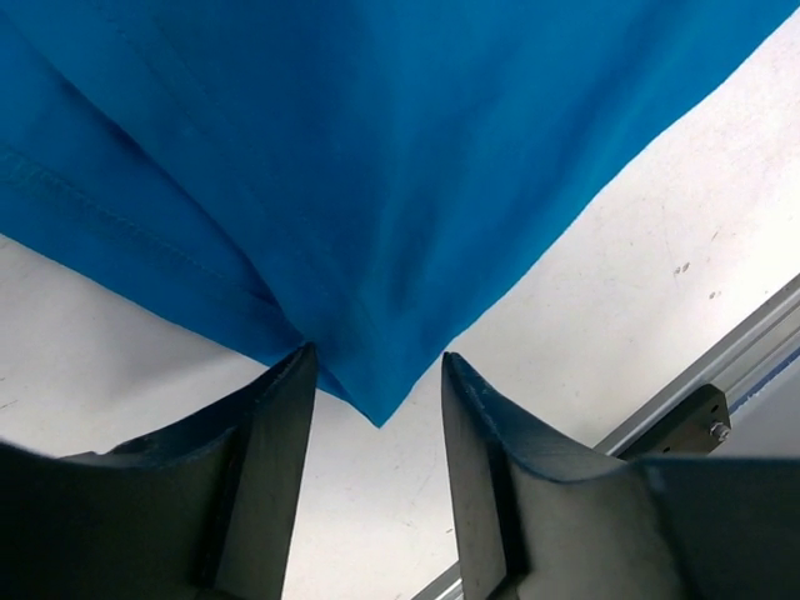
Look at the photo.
Horizontal alignment with the blue fabric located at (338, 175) requires moving which way, left or right?
=> left
How much further along its pointing direction must the tool tip go to reach the level of the blue fabric? [m]
=> 0.035 m
